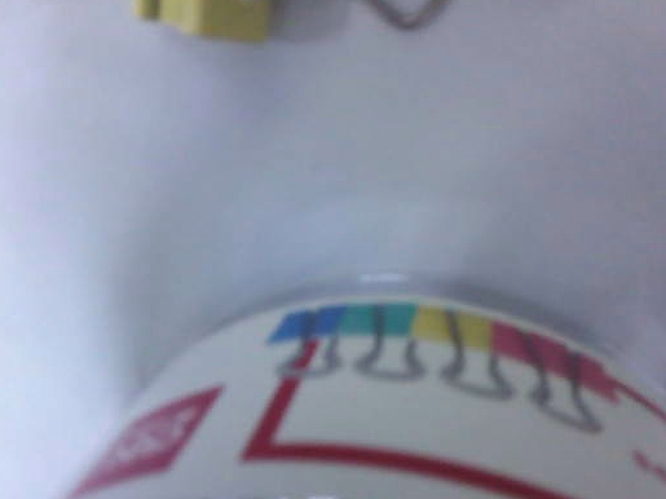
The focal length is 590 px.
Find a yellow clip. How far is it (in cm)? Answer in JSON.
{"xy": [214, 10], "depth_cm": 6.4}
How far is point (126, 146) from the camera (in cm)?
8.2
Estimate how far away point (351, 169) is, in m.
0.077
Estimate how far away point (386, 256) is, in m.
0.081
